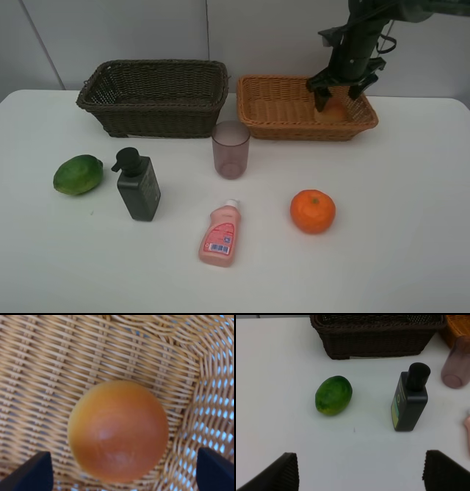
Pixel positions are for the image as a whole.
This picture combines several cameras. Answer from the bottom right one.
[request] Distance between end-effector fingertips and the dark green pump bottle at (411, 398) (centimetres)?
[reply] 23.8 cm
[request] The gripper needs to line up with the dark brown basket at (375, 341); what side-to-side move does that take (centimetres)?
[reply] right: 4.3 cm
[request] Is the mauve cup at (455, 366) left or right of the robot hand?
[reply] right
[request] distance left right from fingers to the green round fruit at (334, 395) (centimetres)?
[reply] left: 3.8 cm
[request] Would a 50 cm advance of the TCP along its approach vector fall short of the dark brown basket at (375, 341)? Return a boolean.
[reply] false
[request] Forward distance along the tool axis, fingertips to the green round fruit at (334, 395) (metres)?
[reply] 0.265 m
